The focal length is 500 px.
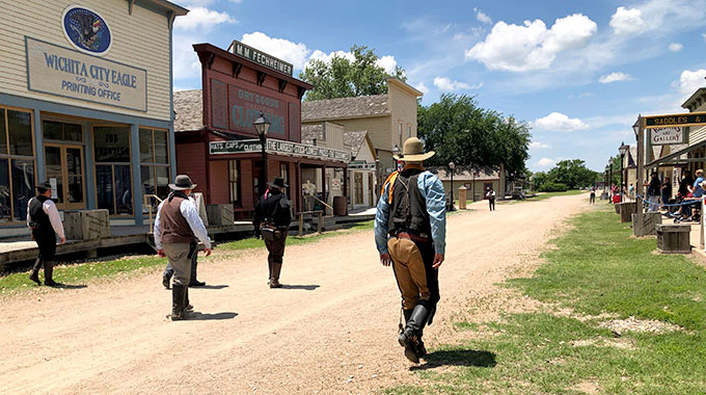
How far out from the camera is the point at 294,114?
931 inches

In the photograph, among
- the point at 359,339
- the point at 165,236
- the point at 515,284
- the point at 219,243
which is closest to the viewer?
the point at 359,339

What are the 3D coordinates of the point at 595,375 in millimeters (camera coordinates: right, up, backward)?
(1990, -1461, -4082)

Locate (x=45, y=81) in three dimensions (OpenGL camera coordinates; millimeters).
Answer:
(-7683, 2889, -12414)

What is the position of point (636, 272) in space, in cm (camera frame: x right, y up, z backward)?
(470, -125, -823)

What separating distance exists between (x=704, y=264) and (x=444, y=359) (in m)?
6.57

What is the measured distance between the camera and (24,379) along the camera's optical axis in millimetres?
4406

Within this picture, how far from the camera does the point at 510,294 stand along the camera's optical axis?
7352mm

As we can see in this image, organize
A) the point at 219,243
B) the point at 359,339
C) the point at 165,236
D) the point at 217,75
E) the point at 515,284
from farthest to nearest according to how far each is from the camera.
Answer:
the point at 217,75, the point at 219,243, the point at 515,284, the point at 165,236, the point at 359,339

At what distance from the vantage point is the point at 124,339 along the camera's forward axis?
556 cm

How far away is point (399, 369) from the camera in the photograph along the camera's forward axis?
4457 mm

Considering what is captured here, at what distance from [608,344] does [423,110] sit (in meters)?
56.6

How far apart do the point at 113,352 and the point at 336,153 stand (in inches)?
712

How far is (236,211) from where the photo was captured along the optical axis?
762 inches

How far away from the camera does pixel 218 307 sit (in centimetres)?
706

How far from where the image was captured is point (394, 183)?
4.66m

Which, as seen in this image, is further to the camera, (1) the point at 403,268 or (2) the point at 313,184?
(2) the point at 313,184

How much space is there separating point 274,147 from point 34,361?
501 inches

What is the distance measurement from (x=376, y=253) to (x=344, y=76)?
50.3 meters

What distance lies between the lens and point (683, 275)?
7637 millimetres

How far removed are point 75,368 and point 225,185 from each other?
14681mm

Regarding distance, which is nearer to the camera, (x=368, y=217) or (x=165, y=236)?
(x=165, y=236)

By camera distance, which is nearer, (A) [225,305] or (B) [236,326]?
(B) [236,326]
